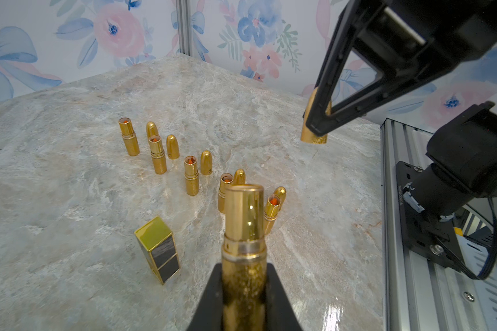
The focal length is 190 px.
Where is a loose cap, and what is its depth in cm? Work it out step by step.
Pixel: (206, 163)
Edges: (206, 150), (206, 175)
Size in pixels = 175 - 150 = 25 px
Physical size: about 4.1 cm
Depth = focal length * physical size / size in pixels = 190 * 4.1 / 25 = 31.2 cm
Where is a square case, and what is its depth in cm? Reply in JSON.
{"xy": [157, 248], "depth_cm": 16.0}
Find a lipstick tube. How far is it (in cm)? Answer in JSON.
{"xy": [244, 225], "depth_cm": 7.4}
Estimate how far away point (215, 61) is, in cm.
71.9
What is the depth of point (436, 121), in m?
0.502
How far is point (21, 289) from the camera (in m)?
0.186
